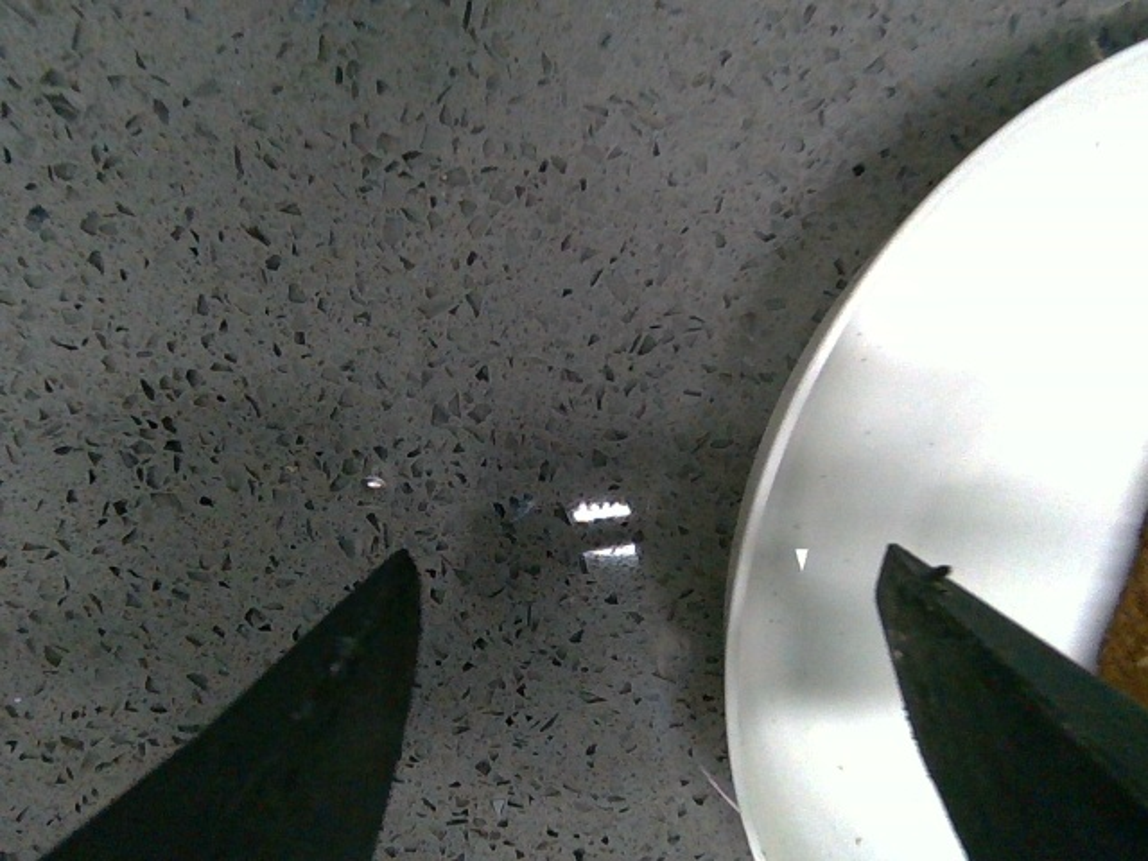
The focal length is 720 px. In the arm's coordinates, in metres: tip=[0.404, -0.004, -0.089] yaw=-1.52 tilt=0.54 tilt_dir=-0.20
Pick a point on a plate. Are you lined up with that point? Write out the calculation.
Plate: pixel (958, 420)
Where the gripper would land: (624, 555)
Error right in the picture ≈ 0.056 m
Error up in the picture ≈ 0.023 m
Picture right, in the arm's axes = (cos(yaw), sin(yaw)) = (cos(-1.52), sin(-1.52)) = (0.051, -0.999)
Picture up, in the arm's axes = (-sin(yaw), cos(yaw)) = (0.999, 0.051)
Move = error right * picture right + error up * picture up = 0.056 * (0.051, -0.999) + 0.023 * (0.999, 0.051) = (0.026, -0.055) m
Goal = tip + move = (0.404, -0.004) + (0.026, -0.055) = (0.430, -0.059) m
Distance to move = sqrt(0.026^2 + (-0.055)^2) = 0.061 m
Lined up (within 0.02 m)? 0.061 >= 0.02, so no
